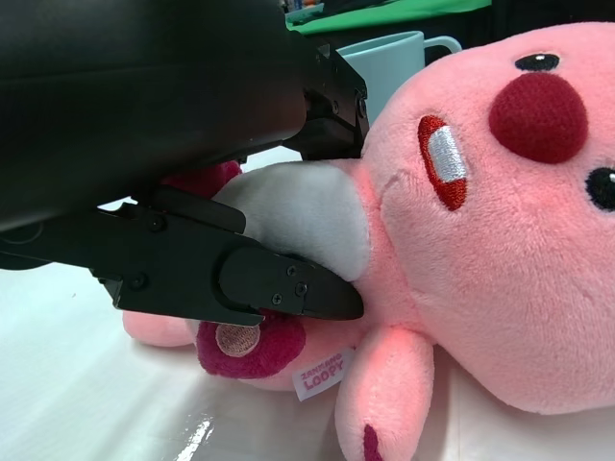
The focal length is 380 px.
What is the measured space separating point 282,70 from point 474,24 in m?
0.71

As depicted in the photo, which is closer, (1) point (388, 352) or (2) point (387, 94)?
(1) point (388, 352)

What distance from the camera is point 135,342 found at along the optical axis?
0.663 ft

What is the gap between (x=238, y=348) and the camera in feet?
0.36

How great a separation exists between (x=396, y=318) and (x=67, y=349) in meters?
0.19

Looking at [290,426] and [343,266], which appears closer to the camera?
[343,266]

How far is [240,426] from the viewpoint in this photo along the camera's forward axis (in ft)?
0.47

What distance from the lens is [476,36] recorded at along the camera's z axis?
64.9 cm

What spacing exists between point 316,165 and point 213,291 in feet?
0.15

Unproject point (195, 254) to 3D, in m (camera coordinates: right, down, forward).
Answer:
(-0.027, 0.006, 0.087)

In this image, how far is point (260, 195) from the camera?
0.11 meters

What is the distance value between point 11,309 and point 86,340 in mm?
102

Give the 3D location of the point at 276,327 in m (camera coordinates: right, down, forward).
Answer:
(-0.011, 0.029, 0.114)

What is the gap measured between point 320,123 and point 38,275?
311mm

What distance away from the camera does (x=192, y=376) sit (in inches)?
6.77

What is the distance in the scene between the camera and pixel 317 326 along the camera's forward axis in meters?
0.12

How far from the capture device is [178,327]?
17.6cm

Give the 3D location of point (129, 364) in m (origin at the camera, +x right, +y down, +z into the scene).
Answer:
(-0.091, 0.067, 0.188)

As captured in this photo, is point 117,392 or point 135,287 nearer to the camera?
point 135,287

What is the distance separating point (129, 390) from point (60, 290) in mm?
150

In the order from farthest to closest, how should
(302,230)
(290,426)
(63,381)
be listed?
(63,381) > (290,426) > (302,230)

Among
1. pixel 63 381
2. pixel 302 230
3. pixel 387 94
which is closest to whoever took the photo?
pixel 302 230

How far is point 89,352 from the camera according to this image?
0.20m
